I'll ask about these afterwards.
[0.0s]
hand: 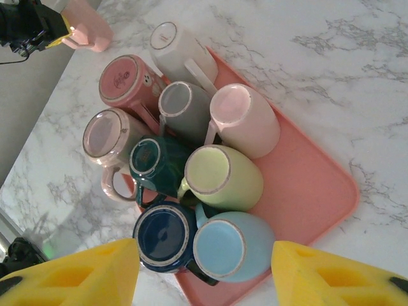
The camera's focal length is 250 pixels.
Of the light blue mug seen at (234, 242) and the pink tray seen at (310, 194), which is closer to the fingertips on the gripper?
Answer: the light blue mug
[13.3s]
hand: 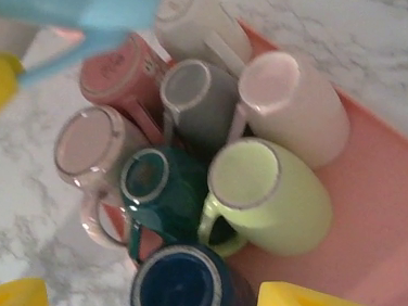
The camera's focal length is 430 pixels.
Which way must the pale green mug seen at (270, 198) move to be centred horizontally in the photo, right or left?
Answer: left
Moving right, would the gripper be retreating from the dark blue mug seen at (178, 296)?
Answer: no
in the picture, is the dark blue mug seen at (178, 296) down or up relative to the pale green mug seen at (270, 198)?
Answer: down
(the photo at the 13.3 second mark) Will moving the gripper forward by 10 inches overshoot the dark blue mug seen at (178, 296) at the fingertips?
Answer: yes
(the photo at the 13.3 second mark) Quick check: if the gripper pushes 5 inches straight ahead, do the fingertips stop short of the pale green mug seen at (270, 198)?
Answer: yes
